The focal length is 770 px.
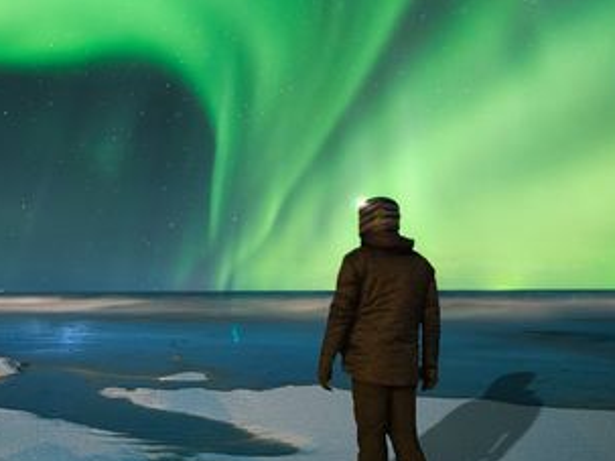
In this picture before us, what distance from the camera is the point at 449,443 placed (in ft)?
35.9

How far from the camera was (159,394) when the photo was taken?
15139 millimetres

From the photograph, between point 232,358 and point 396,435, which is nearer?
point 396,435

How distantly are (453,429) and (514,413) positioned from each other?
2.32 m

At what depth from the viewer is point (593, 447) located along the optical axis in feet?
37.0

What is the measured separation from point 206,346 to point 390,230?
78.4 feet

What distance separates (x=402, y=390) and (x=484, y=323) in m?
46.8

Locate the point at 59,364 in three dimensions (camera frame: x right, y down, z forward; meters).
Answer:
(-6.97, 3.81, 20.99)

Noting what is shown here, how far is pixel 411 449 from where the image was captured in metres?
6.73

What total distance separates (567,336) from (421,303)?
35.2 metres

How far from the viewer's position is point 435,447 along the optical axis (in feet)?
34.9

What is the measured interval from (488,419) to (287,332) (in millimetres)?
27543

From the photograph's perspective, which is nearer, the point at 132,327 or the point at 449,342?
the point at 449,342

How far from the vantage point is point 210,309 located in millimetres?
80068

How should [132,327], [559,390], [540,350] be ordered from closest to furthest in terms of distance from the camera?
1. [559,390]
2. [540,350]
3. [132,327]

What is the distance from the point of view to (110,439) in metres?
10.6

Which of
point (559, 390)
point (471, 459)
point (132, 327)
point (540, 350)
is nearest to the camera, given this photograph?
point (471, 459)

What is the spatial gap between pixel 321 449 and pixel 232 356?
15.0 meters

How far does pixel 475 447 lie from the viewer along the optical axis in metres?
10.8

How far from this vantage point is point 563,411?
14.6 m

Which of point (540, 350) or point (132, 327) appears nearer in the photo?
point (540, 350)

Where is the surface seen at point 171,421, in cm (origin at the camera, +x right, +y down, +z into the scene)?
(-222, 302, 1231)

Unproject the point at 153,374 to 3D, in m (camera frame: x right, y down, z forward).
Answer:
(-3.90, 3.59, 19.09)
